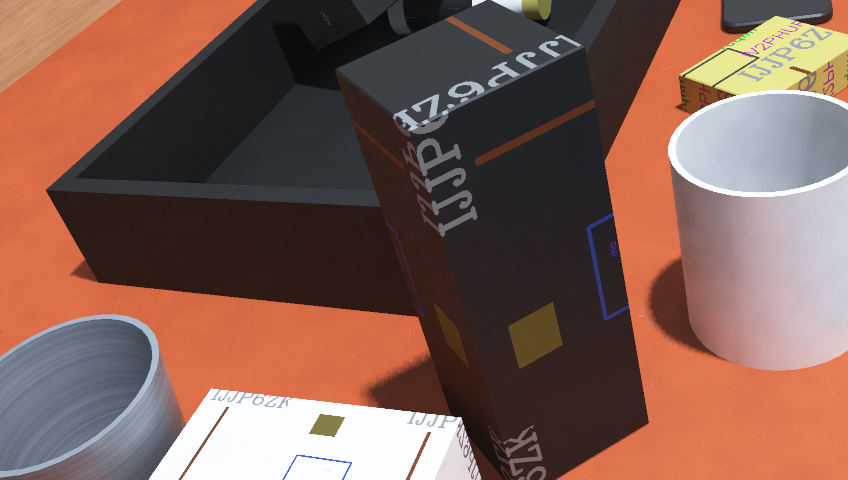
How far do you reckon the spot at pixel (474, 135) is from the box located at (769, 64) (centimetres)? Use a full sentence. In the real scene, the spot at pixel (474, 135) and the box located at (769, 64) are separated by 34.5 centimeters, point to point.
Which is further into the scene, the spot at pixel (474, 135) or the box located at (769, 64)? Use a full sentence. In terms of distance to the camera, between the spot at pixel (474, 135) and the box located at (769, 64) the larger belongs to the box located at (769, 64).
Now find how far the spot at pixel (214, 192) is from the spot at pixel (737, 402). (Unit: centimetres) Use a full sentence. In the real scene, the spot at pixel (737, 402) and the spot at pixel (214, 192) are separated by 29.6 centimeters, point to point.
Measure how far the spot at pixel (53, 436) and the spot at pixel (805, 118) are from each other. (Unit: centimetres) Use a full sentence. The vector from the spot at pixel (53, 436) to the spot at pixel (805, 118) has a length of 37.1 centimeters.
